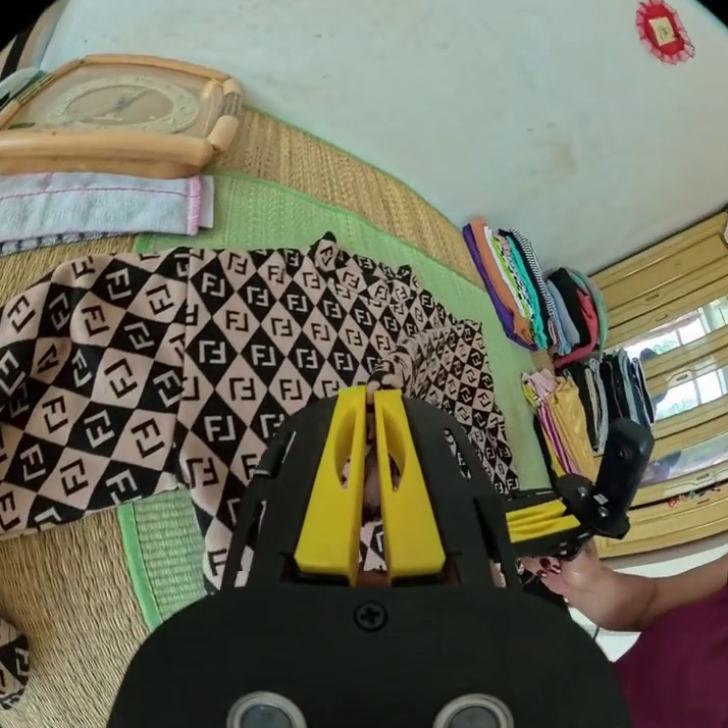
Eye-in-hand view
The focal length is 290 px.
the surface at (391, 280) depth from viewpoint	20.7 inches
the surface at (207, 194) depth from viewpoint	13.0 inches
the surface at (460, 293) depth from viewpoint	30.9 inches
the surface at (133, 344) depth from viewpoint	8.2 inches
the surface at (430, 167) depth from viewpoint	30.7 inches
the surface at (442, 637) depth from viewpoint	1.4 inches
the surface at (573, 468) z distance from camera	27.4 inches
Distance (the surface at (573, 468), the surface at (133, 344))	40.5 inches
